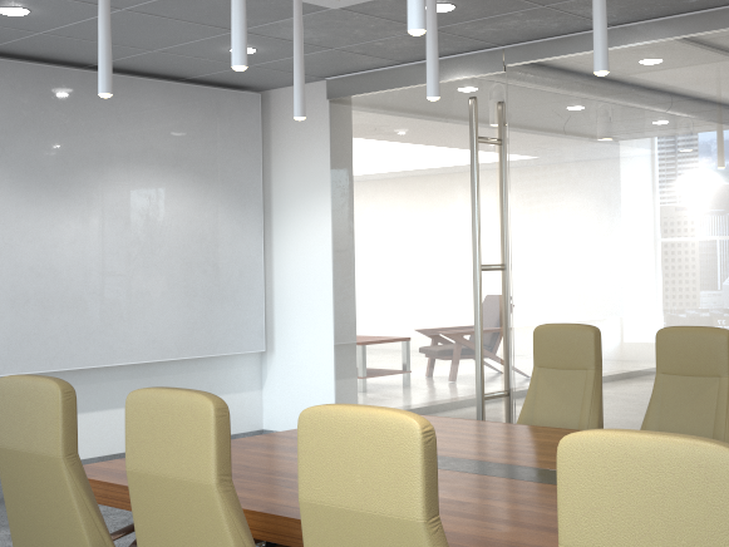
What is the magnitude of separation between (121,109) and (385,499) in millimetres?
7292

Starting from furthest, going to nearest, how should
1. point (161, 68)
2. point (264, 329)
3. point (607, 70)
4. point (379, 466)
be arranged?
1. point (264, 329)
2. point (161, 68)
3. point (607, 70)
4. point (379, 466)

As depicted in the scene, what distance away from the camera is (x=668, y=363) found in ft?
19.7

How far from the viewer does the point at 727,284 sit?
7641 mm

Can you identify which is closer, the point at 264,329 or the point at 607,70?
the point at 607,70

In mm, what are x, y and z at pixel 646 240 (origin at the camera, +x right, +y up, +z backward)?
(2049, 242, -8045)

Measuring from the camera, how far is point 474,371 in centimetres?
912

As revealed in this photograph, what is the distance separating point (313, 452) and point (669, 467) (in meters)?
1.02

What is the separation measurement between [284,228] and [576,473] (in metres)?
8.40

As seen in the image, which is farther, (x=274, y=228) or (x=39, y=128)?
(x=274, y=228)

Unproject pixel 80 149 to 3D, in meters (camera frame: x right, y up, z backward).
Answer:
(-2.34, 1.02, -9.17)

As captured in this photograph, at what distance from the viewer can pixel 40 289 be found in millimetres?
8907

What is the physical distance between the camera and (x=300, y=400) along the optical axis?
1056 cm

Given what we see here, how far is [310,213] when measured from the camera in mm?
10426

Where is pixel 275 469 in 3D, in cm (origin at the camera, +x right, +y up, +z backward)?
(-38, -84, -485)

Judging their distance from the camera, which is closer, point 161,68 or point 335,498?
point 335,498

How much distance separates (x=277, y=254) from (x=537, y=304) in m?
3.02

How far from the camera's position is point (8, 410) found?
3.98 m

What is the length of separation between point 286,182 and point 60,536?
6.98 meters

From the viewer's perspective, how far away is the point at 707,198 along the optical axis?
7.72 m

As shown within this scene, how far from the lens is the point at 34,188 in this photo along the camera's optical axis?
29.1 feet

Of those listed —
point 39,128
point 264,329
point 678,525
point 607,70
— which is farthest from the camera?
point 264,329

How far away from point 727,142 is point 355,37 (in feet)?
9.25
